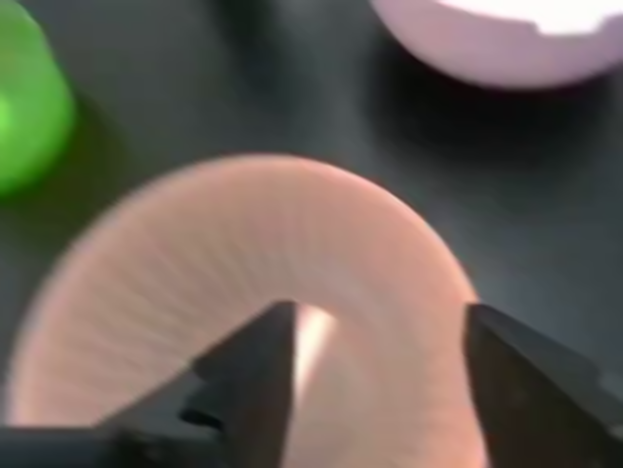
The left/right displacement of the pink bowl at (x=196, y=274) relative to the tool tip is 7 cm left.
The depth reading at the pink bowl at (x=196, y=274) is 26 cm.
